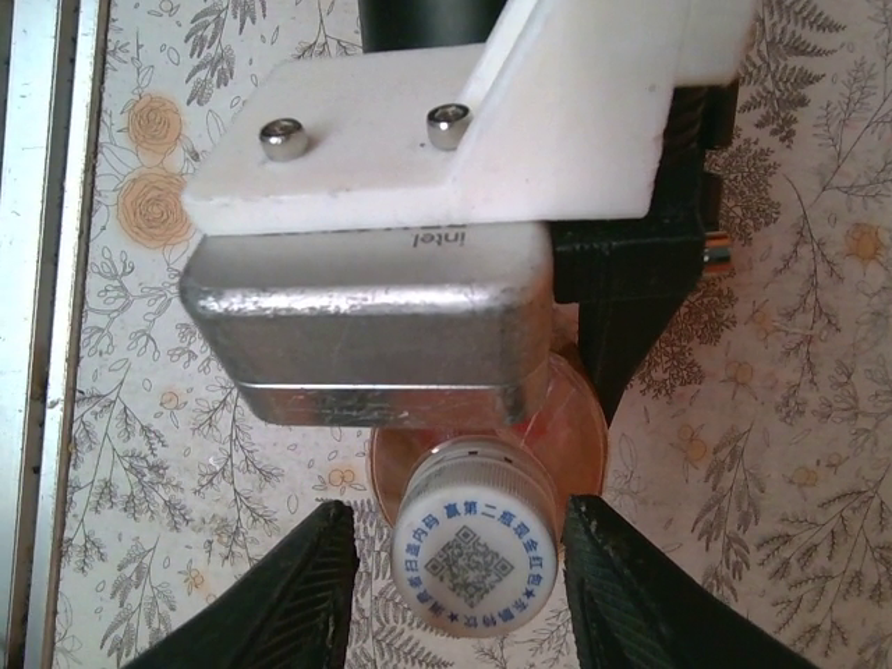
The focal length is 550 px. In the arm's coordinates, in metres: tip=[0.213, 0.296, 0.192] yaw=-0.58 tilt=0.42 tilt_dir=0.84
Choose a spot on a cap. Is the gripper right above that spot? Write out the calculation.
Cap: pixel (478, 552)
Where the gripper would land: (459, 521)
Error right in the image ≈ 0.002 m
Error up in the image ≈ -0.003 m
Image right, in the arm's axes = (cos(yaw), sin(yaw)) = (cos(-0.58), sin(-0.58)) = (0.836, -0.548)
Image up, in the arm's axes = (-sin(yaw), cos(yaw)) = (0.548, 0.836)
Move = error right · image right + error up · image up = 0.002 · (0.836, -0.548) + (-0.003) · (0.548, 0.836) = (0.000, -0.004) m
New position = tip + move = (0.213, 0.296) + (0.000, -0.004) = (0.213, 0.292) m
Distance to move = √(0.000² + (-0.004)²) = 0.004 m
Lined up (within 0.02 m)? 0.004 < 0.02, so yes
